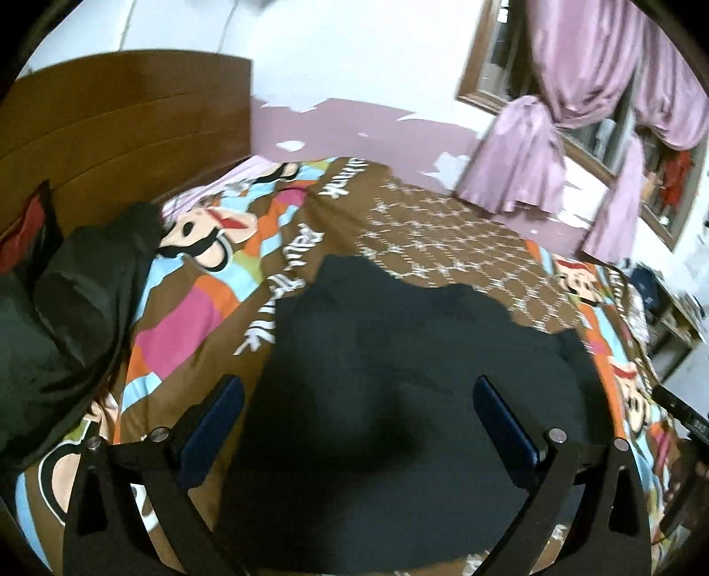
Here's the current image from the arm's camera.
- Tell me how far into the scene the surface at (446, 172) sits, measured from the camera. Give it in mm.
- Somewhere near 1075 mm.
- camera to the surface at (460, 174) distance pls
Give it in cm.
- 106.4 cm.
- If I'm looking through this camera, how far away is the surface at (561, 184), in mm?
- It's 896 mm away.
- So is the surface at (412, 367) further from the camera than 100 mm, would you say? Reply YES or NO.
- YES
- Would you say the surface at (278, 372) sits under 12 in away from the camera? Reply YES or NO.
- YES
